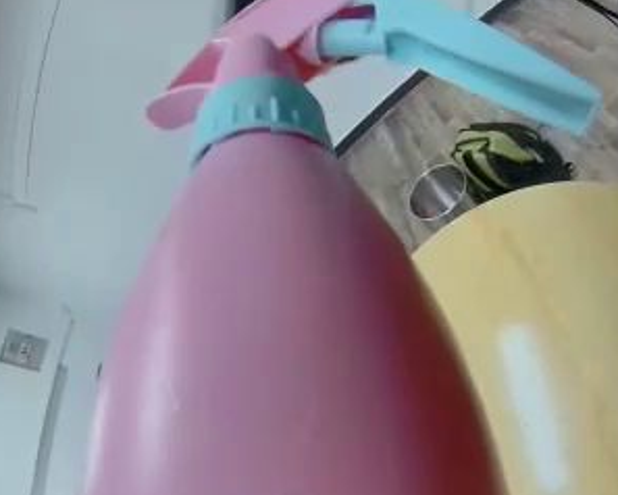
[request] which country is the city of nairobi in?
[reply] nairobi is in kenya.
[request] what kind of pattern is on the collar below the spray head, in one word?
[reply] ridges
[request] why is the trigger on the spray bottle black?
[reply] the trigger isn't black, it's light blue.
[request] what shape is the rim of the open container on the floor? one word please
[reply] round
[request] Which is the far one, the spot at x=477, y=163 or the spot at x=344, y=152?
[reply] spot at x=344, y=152
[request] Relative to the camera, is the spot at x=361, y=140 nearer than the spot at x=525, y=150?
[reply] no
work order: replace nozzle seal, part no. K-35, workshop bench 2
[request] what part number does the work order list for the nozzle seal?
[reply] the work order lists part number K-35.
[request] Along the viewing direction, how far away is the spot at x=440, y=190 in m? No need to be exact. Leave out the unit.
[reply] 1.5
